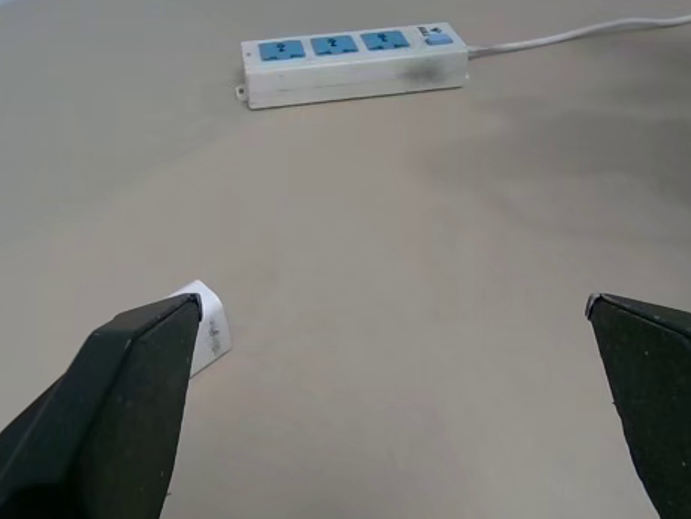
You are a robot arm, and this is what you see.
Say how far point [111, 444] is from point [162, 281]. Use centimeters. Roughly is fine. 25 centimeters
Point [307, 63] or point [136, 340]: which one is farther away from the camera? point [307, 63]
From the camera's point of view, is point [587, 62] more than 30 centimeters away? yes
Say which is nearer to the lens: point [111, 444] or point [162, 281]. point [111, 444]
